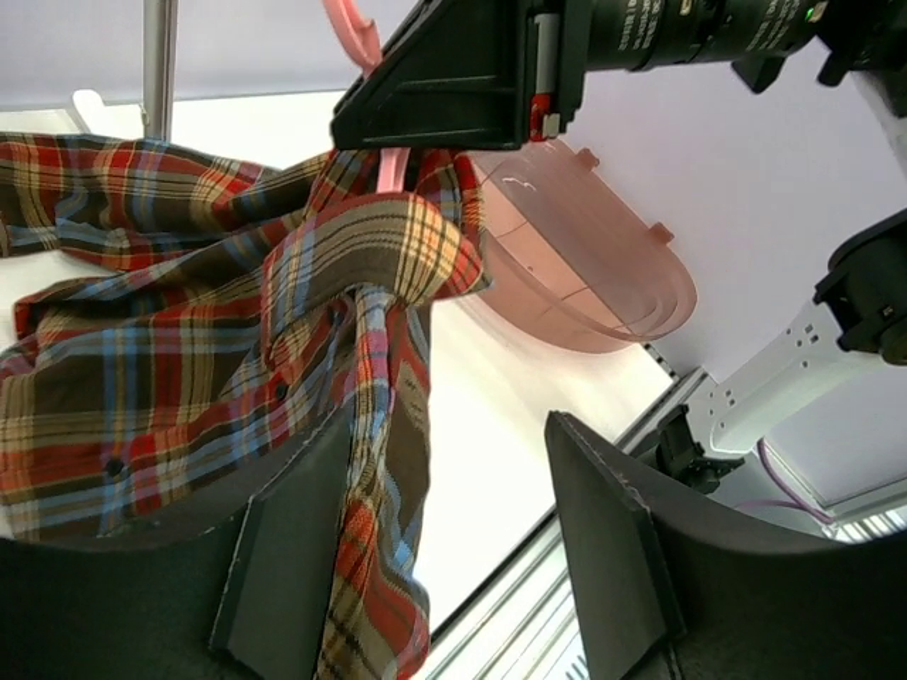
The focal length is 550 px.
**Measure the gap from the fingertips to the shirt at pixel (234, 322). Report lengths in centimetres. Roughly is fine. Format: JSON**
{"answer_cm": 36}

